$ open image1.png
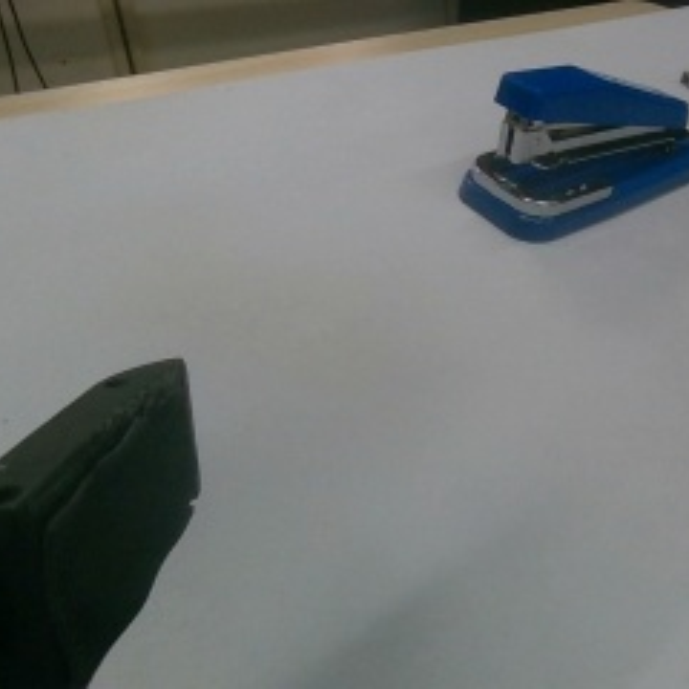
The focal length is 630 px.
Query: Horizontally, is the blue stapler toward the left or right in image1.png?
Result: right
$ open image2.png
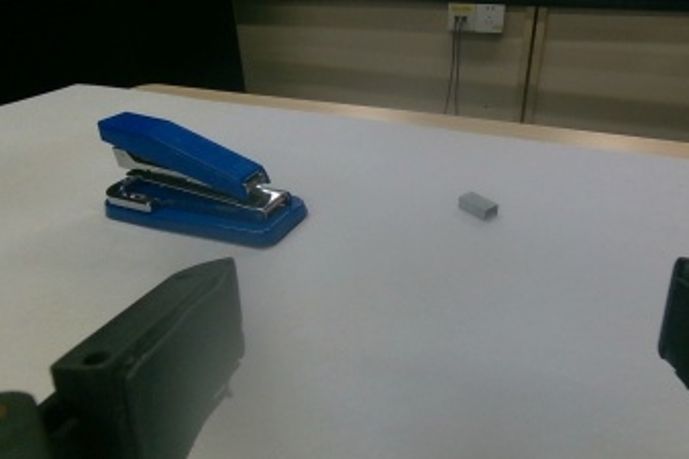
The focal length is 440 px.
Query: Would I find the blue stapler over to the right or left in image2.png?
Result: left
